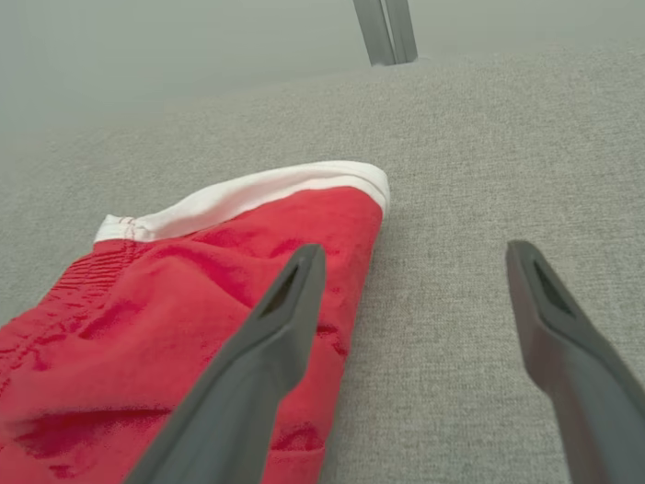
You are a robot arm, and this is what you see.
I want to know how far the garment at (x=178, y=294) is from the camera.
A. 0.385 meters B. 0.162 meters C. 0.250 meters D. 0.105 meters
B.

Estimate how far from the lens the spot at pixel (x=374, y=96) is.
A. 0.093 meters B. 0.178 meters C. 0.341 meters D. 0.048 meters
C.

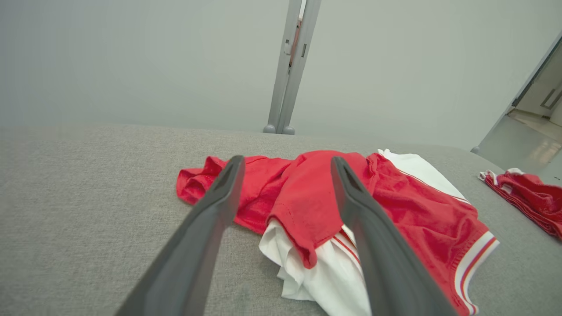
I want to know how far the spot at pixel (x=487, y=299) is from the camera.
A. 0.341 meters B. 0.201 meters C. 0.118 meters
B.

Estimate how far from the lens the spot at pixel (x=268, y=82) is.
A. 0.313 meters B. 0.444 meters C. 0.895 meters D. 0.631 meters
D.

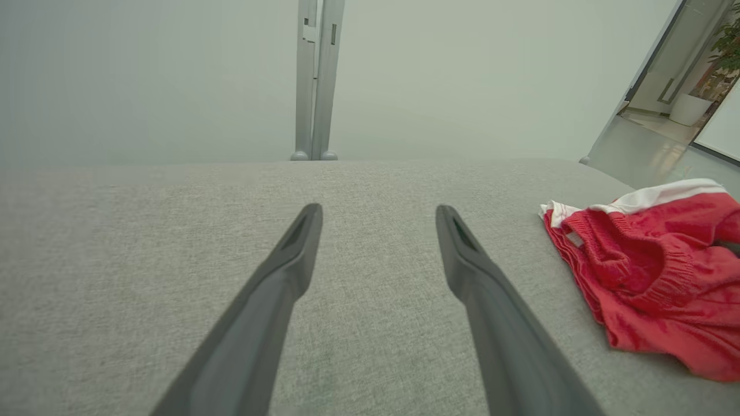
I want to know how far the shorts at (x=653, y=271) is from the camera.
A. 0.201 meters B. 0.390 meters
A.

Estimate how far from the lens the spot at pixel (x=262, y=237) is.
A. 1.006 meters B. 0.213 meters C. 0.463 meters
B.

